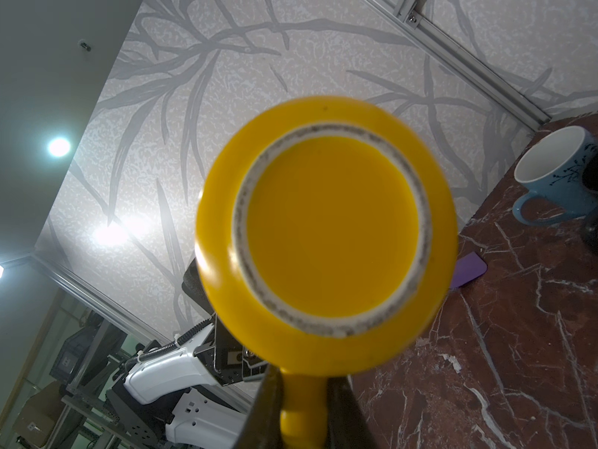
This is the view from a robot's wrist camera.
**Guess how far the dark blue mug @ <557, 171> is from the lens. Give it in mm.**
311 millimetres.

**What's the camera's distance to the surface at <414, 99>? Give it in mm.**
617 millimetres.

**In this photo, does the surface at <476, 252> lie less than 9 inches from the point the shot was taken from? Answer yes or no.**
No.

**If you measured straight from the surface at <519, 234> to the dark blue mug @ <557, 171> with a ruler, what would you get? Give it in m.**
0.163 metres.

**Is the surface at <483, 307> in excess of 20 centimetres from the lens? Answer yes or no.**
Yes.

